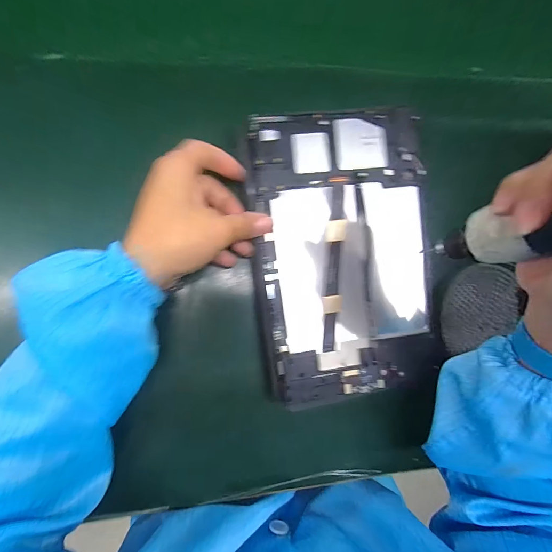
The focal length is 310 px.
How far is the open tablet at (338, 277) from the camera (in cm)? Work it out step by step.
Edges: (331, 112), (348, 397)
Actual span: about 24.8 cm
Span in the image = sqrt((348 - 331)^2 + (397 - 112)^2) = 286 px
Depth = focal length * actual span / span in the image = 310 * 24.8 / 286 = 26.9 cm
